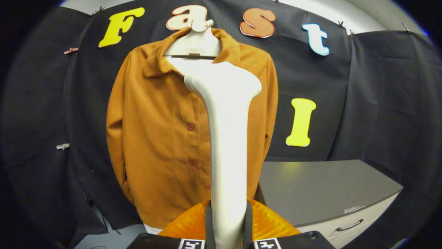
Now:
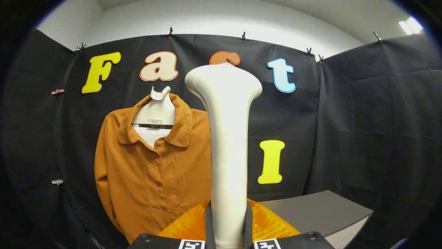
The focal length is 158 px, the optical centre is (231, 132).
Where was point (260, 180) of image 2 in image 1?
[288, 141]
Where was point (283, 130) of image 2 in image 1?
[315, 90]
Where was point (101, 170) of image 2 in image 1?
[116, 115]
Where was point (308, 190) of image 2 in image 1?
[333, 158]
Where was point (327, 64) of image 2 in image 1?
[358, 38]
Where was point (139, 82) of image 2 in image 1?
[164, 31]
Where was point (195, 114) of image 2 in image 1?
[243, 47]
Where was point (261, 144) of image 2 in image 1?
[293, 102]
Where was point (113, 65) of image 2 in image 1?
[136, 18]
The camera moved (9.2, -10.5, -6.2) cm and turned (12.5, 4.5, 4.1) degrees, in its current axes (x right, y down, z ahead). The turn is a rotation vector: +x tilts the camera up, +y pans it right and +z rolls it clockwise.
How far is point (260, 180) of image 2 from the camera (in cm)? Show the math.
Match in image 1: (288, 141)
Lens distortion: too large to triangulate
Depth: about 93.5 cm
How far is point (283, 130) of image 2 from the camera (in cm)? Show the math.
Match in image 1: (315, 90)
Lens distortion: too large to triangulate
Depth: about 97.8 cm
